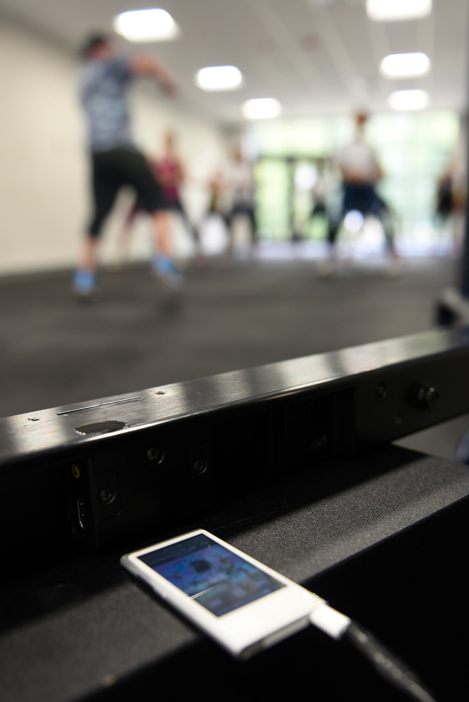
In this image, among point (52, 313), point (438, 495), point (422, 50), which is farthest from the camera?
point (422, 50)

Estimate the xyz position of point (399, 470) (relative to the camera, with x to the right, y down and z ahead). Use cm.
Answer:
(15, 11, 55)

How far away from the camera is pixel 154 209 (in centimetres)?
303

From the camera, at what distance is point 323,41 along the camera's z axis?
5816 mm

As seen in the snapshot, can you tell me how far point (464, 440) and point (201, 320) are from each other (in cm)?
147

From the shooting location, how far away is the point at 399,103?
8.86 m

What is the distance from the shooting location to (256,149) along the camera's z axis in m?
10.9

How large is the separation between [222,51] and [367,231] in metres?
6.50

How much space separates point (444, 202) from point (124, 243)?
12.5 feet

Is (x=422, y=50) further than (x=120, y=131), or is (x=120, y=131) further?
(x=422, y=50)

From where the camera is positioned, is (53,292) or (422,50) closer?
(53,292)

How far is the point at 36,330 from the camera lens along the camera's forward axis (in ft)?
7.52

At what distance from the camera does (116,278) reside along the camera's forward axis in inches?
189

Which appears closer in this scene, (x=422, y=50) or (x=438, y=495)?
(x=438, y=495)

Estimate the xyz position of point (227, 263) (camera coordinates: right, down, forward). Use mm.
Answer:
(-72, -942, 6508)

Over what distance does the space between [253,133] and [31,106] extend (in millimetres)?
5807

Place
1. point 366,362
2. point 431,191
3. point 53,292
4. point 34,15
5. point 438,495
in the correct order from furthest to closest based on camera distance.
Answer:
point 431,191
point 34,15
point 53,292
point 366,362
point 438,495

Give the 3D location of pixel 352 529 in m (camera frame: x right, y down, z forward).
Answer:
(0.08, 0.13, 0.43)

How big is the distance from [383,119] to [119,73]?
818 centimetres

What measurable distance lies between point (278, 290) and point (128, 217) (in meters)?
2.42

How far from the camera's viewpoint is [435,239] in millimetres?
10266

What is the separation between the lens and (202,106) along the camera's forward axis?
882 cm

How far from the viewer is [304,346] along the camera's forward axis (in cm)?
184
